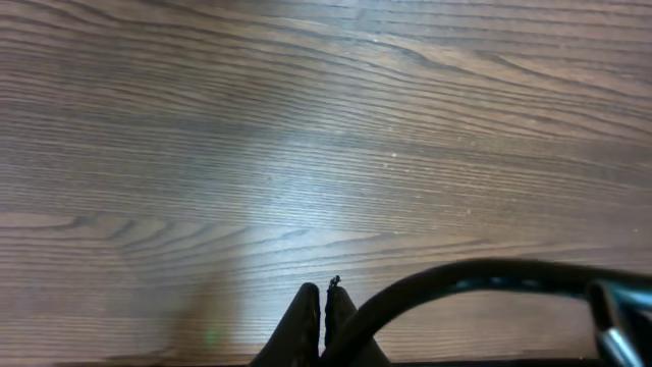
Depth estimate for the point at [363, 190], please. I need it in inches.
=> Depth: 10.9 in.
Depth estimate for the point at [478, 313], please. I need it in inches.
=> Depth: 15.1 in.
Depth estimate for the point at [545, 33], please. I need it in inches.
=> Depth: 8.9 in.
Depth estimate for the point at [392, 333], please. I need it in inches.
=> Depth: 15.2 in.
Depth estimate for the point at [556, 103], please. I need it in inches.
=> Depth: 10.0 in.
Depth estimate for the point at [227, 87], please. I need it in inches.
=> Depth: 8.7 in.
